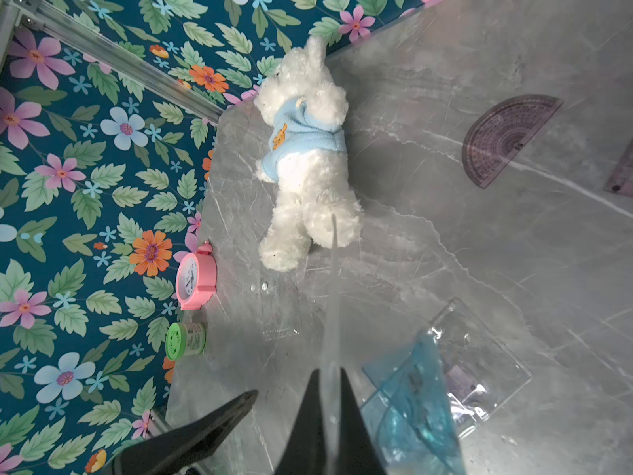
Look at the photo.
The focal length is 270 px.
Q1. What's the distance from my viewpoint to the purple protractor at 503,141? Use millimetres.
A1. 275 millimetres

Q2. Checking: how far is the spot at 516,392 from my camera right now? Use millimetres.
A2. 237 millimetres

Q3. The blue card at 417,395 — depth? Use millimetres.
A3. 289 millimetres

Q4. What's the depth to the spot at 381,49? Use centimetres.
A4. 40.2 centimetres

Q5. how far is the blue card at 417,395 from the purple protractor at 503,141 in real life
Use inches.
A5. 10.6 inches

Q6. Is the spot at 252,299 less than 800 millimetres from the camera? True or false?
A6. True

